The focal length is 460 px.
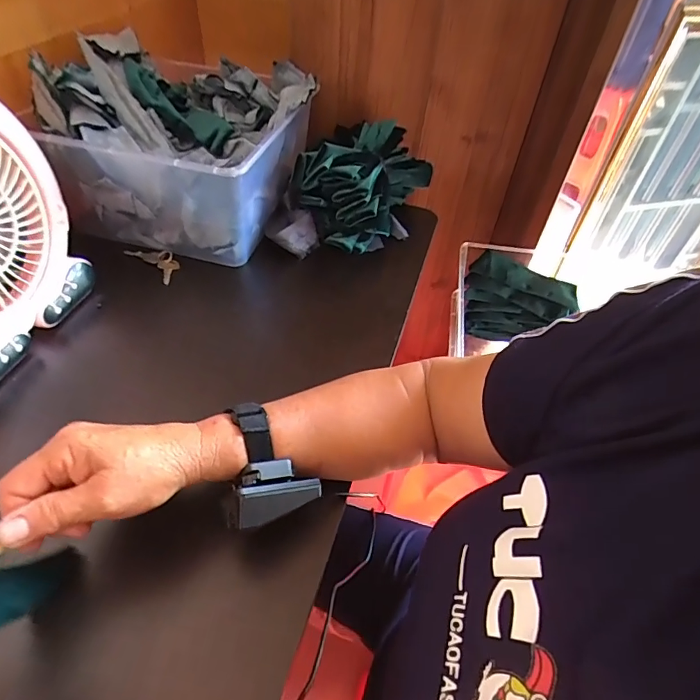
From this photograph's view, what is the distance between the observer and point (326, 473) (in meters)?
0.382

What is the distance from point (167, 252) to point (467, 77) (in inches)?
20.59

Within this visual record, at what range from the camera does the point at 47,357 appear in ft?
1.624

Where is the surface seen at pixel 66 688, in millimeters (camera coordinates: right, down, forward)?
(-186, 222, 304)

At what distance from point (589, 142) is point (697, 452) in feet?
1.970

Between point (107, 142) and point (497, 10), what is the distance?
50.1 cm

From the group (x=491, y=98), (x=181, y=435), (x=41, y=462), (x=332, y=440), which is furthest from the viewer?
(x=491, y=98)

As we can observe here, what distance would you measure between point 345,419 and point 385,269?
0.290 m

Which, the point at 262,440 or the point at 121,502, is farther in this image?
the point at 262,440

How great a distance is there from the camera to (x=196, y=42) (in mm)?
865

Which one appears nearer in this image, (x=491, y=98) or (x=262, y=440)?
(x=262, y=440)

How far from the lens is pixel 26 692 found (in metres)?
0.297

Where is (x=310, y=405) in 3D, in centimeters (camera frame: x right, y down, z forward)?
(-3.2, 4.4, 37.2)

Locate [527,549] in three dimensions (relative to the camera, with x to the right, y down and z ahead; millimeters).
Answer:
(84, 95, 221)

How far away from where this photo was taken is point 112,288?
557mm

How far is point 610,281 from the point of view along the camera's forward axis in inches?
36.77

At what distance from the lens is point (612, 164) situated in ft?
2.249

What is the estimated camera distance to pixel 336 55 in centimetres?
74.8

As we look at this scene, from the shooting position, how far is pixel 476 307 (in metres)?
0.785

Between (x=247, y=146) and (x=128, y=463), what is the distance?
420mm

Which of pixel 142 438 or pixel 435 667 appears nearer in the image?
pixel 435 667

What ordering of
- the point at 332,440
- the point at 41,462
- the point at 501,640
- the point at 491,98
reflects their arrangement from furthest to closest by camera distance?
the point at 491,98 > the point at 332,440 > the point at 41,462 > the point at 501,640

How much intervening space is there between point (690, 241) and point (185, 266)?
886 mm
